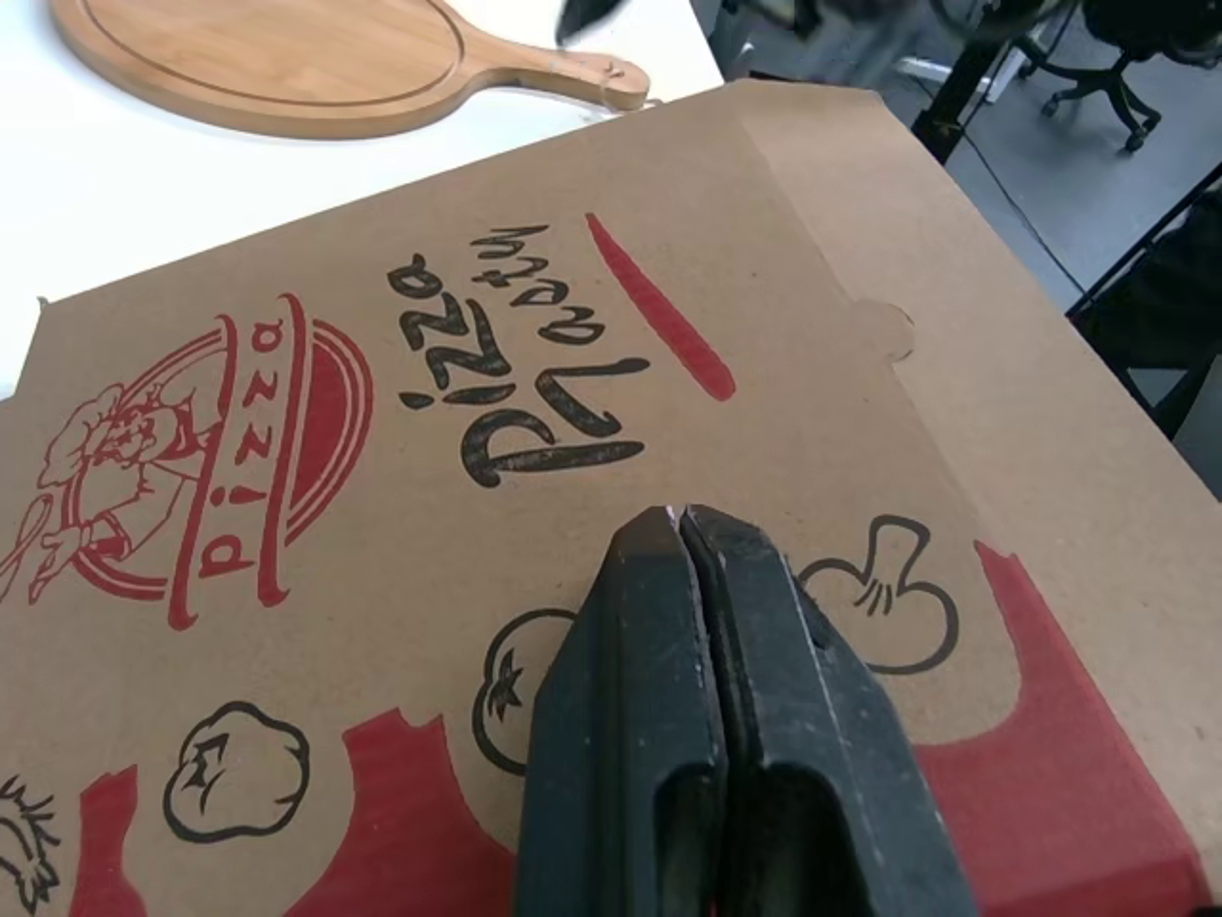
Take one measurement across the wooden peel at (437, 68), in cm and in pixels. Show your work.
Actual span ≈ 29.3 cm
Opposite edges: (96, 68), (640, 68)
Span in the image = 640 - 96 = 544 px
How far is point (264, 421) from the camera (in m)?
0.140
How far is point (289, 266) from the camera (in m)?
0.159
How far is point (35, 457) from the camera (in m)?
0.147
